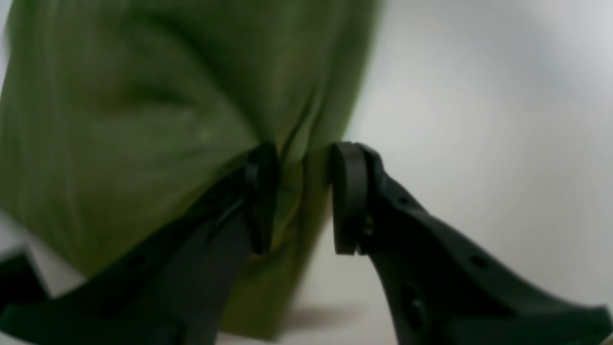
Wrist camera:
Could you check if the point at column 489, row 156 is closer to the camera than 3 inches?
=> no
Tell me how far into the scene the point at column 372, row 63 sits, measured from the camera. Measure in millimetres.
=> 111 millimetres.
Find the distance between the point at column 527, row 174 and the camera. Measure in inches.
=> About 4.2 inches from the camera.
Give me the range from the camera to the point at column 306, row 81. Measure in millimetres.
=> 108 millimetres, roughly.
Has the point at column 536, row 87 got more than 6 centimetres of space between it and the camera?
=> yes
